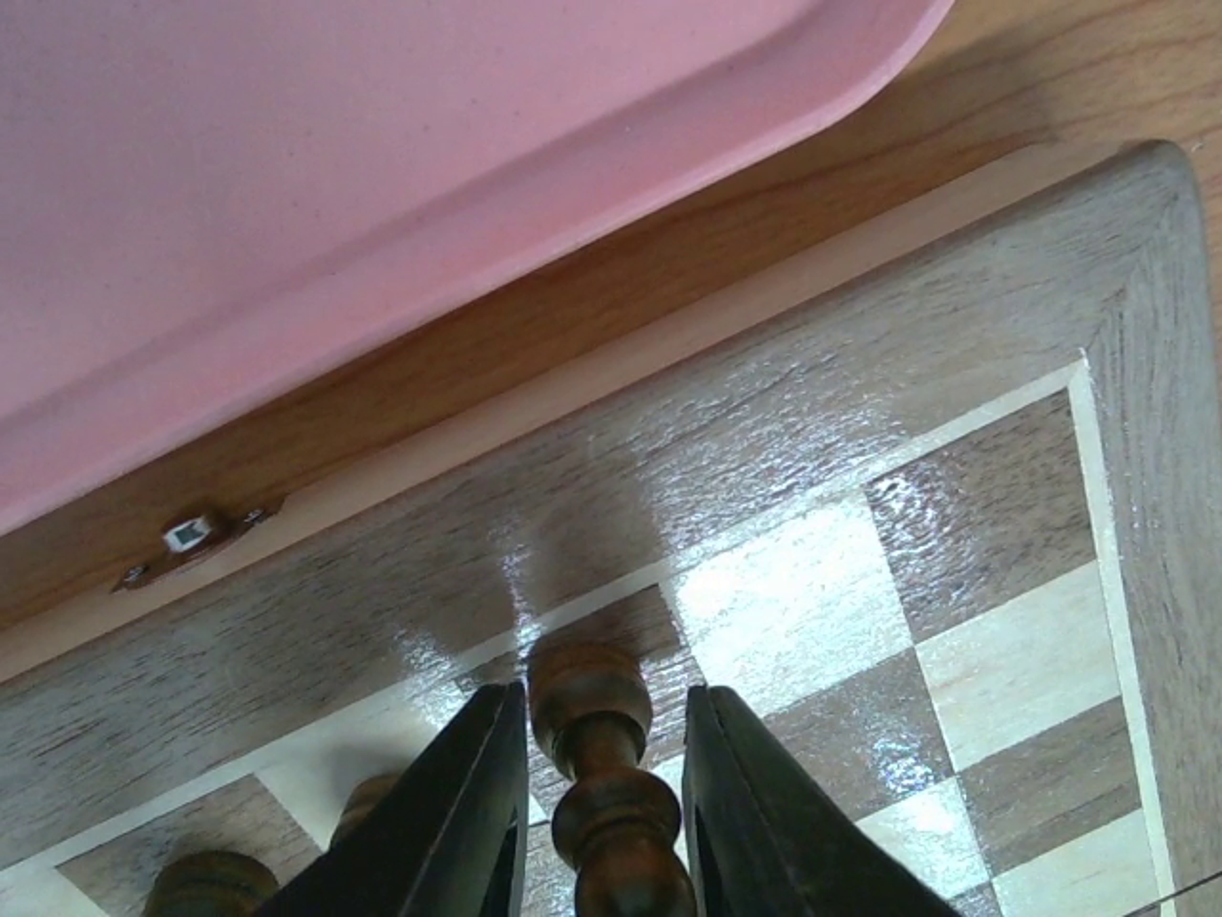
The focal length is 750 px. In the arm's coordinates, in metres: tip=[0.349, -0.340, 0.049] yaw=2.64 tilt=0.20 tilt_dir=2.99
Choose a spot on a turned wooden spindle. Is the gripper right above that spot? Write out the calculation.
Turned wooden spindle: at (592, 711)
Going straight down, the gripper lands at: (609, 731)
Offset right in the image ≈ -0.002 m
Offset up in the image ≈ 0.004 m
Image right, in the arm's axes = (cos(yaw), sin(yaw)) = (cos(2.64), sin(2.64)) = (-0.877, 0.481)
Image up, in the arm's axes = (-sin(yaw), cos(yaw)) = (-0.481, -0.877)
Move = offset right × image right + offset up × image up = -0.002 × (-0.877, 0.481) + 0.004 × (-0.481, -0.877) = (0.000, -0.004) m
Goal = tip + move = (0.349, -0.340) + (0.000, -0.004) = (0.349, -0.344) m
Distance to move = √(0.000² + (-0.004)²) = 0.004 m
Lined up (within 0.02 m)? 0.004 < 0.02, so yes
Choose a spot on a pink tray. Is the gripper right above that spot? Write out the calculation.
Pink tray: at (252, 190)
Going straight down, the gripper lands at: (609, 731)
Offset right in the image ≈ -0.039 m
Offset up in the image ≈ 0.065 m
Image right, in the arm's axes = (cos(yaw), sin(yaw)) = (cos(2.64), sin(2.64)) = (-0.877, 0.481)
Image up, in the arm's axes = (-sin(yaw), cos(yaw)) = (-0.481, -0.877)
Move = offset right × image right + offset up × image up = -0.039 × (-0.877, 0.481) + 0.065 × (-0.481, -0.877) = (0.003, -0.076) m
Goal = tip + move = (0.349, -0.340) + (0.003, -0.076) = (0.352, -0.416) m
Distance to move = √(0.003² + (-0.076)²) = 0.076 m
Lined up (within 0.02 m)? 0.076 ≥ 0.02, so no
